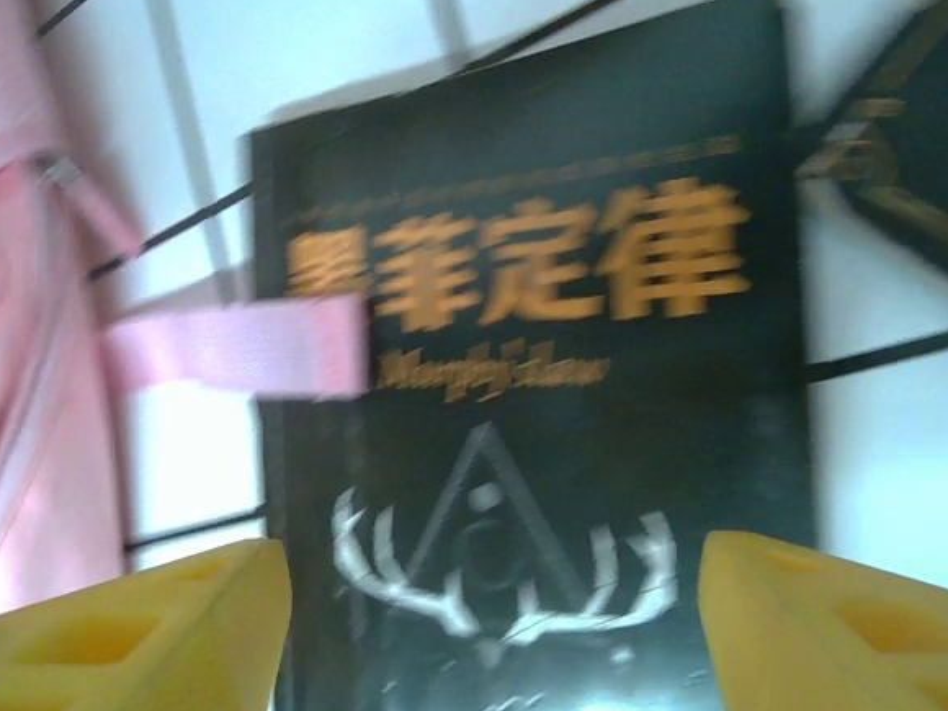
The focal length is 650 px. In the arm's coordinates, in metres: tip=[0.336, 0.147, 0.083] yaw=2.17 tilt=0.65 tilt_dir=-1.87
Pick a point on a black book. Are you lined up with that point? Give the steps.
Black book: pixel (545, 340)
Spot straight below the gripper: (599, 491)
Error right in the picture ≈ -0.011 m
Error up in the picture ≈ 0.034 m
Picture right, in the arm's axes = (cos(yaw), sin(yaw)) = (cos(2.17), sin(2.17)) = (-0.564, 0.826)
Picture up, in the arm's axes = (-sin(yaw), cos(yaw)) = (-0.826, -0.564)
Move = error right * picture right + error up * picture up = -0.011 * (-0.564, 0.826) + 0.034 * (-0.826, -0.564) = (-0.022, -0.028) m
New position = tip + move = (0.336, 0.147) + (-0.022, -0.028) = (0.314, 0.119) m
Distance to move = sqrt((-0.022)^2 + (-0.028)^2) = 0.036 m
Lined up (within 0.02 m)? 0.036 >= 0.02, so no
